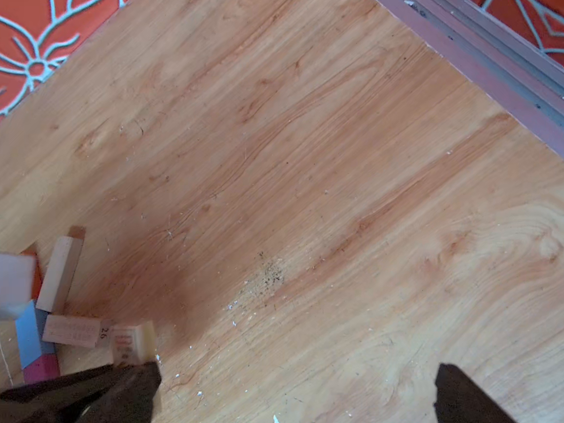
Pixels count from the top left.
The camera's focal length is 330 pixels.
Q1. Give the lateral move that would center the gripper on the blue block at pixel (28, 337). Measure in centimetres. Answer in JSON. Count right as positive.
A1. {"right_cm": -28.7}

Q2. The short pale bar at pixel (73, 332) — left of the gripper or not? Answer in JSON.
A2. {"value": true}

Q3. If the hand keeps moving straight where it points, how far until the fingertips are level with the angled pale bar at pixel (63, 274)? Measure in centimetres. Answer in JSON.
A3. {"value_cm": 22.3}

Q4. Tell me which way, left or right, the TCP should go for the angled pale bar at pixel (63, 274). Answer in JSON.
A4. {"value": "left"}

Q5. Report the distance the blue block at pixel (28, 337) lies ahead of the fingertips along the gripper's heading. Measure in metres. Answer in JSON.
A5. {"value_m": 0.185}

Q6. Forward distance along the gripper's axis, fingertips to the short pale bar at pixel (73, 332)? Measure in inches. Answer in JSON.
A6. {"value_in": 6.9}

